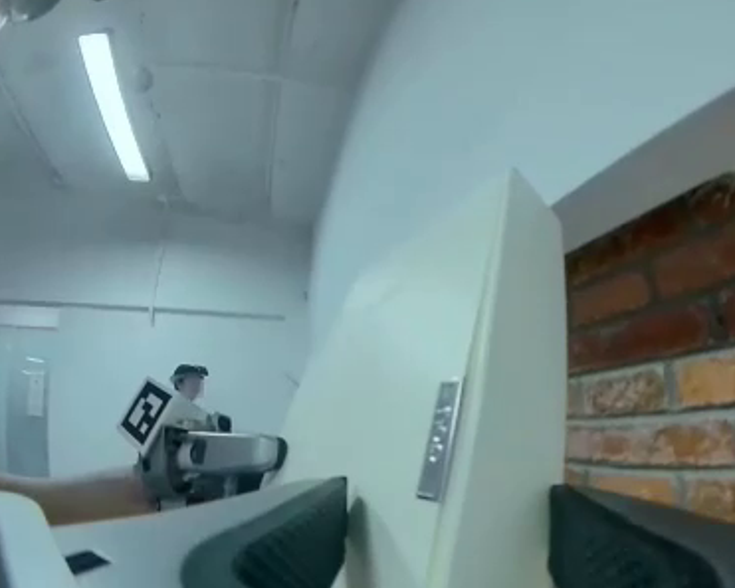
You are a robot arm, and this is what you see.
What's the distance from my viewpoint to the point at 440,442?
7.9 cm

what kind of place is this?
it's an indoor room with pale walls and a strip light on the ceiling.

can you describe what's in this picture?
two dark ribbed gripper fingers are either side of the edge of a pale panel with a small metal plate on it, with a brick surface on the right and a person in a dark cap in the background.

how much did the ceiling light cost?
there's no way to tell the light's price from the photo.

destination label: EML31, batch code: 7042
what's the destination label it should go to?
the destination label is EML31.

